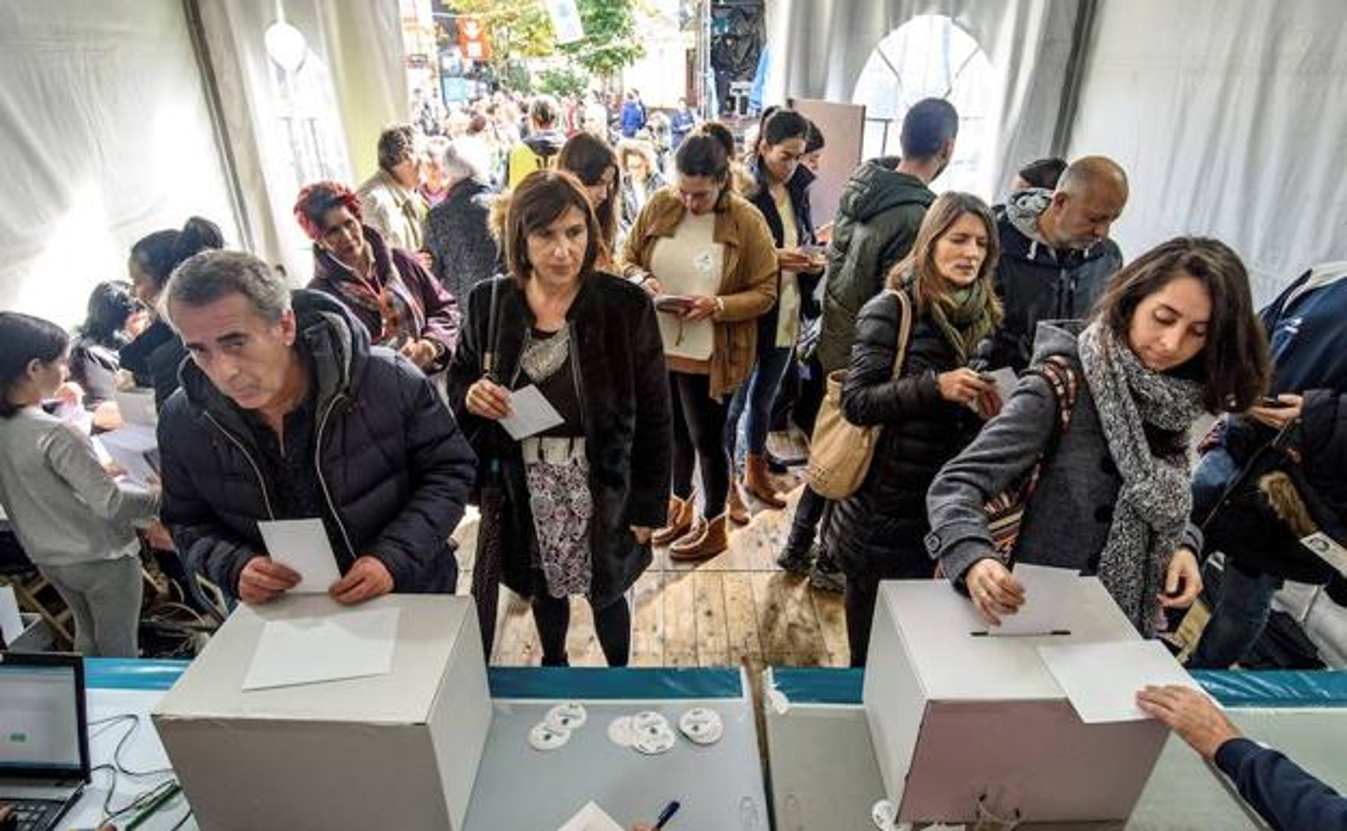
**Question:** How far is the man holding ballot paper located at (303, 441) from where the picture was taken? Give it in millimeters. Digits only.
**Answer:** 1416

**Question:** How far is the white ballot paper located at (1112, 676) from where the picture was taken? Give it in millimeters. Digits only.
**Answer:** 1163

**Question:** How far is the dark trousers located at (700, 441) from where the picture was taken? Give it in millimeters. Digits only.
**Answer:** 2877

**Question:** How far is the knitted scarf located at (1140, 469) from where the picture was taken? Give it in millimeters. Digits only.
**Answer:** 1345

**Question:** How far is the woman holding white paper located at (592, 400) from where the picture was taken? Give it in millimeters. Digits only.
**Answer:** 1721

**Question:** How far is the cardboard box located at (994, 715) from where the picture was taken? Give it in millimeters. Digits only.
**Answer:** 1137

